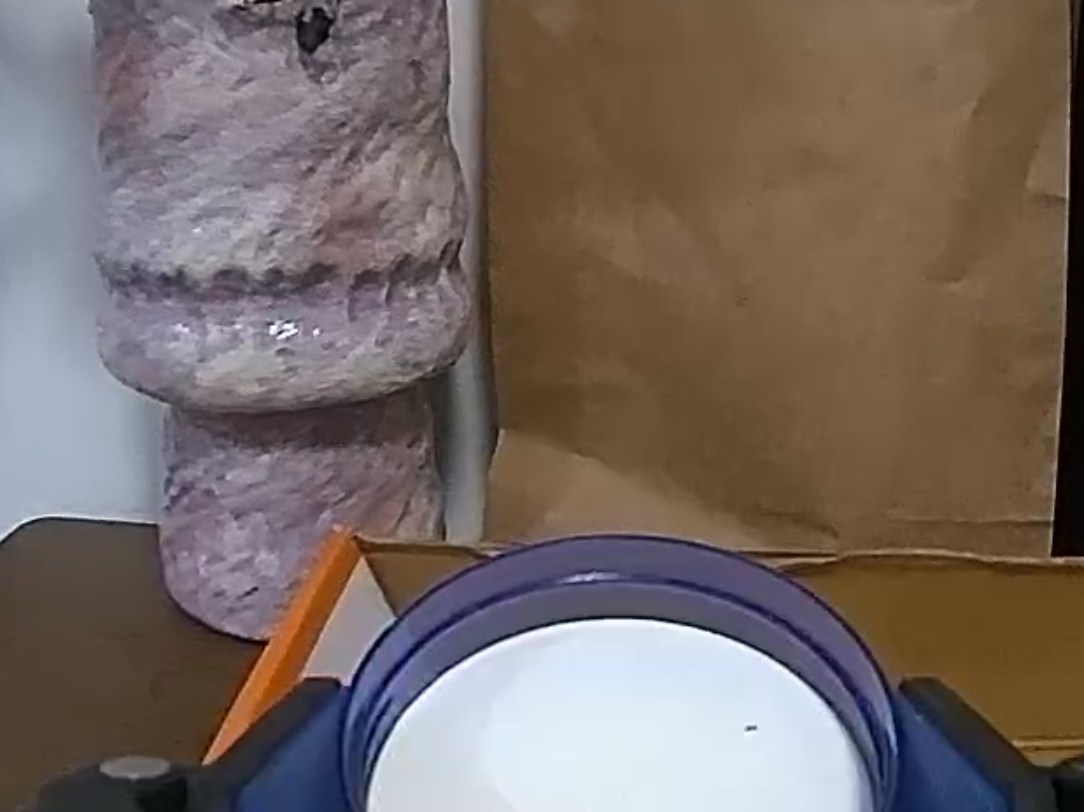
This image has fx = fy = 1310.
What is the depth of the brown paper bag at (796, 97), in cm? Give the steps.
Actual span: about 20.2 cm
Edges: (483, 92), (1066, 103)
Span in the image = sqrt((1066 - 483)^2 + (103 - 92)^2) = 583 px
Depth = focal length * actual span / span in the image = 1310 * 20.2 / 583 = 45.4 cm
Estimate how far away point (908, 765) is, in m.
0.13
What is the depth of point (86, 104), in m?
0.51
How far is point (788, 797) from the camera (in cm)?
13.7
